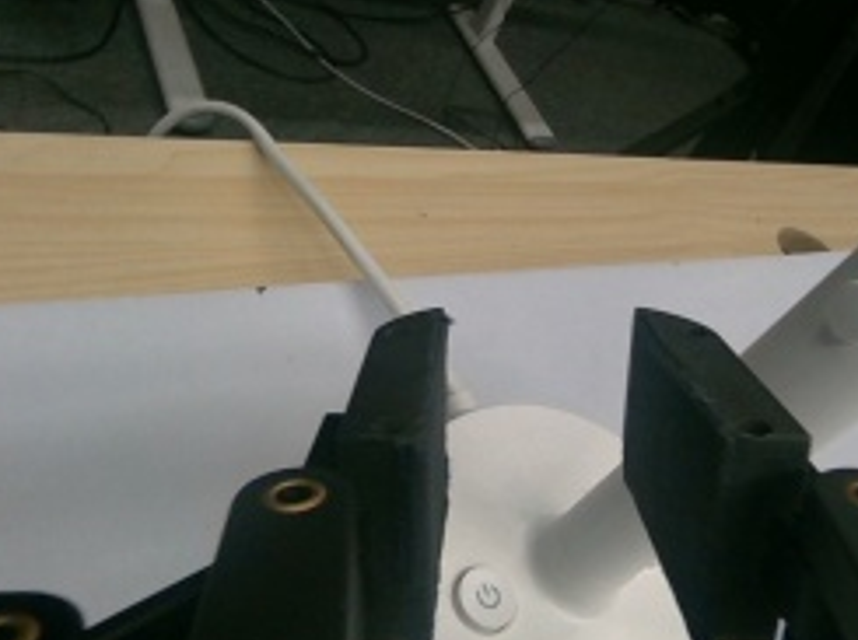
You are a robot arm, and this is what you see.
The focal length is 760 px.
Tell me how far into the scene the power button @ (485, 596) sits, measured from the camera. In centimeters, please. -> 18.1 cm
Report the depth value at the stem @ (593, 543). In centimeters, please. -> 17.4 cm
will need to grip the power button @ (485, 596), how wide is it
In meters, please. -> 0.016 m
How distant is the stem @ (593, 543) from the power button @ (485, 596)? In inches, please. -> 1.2 in
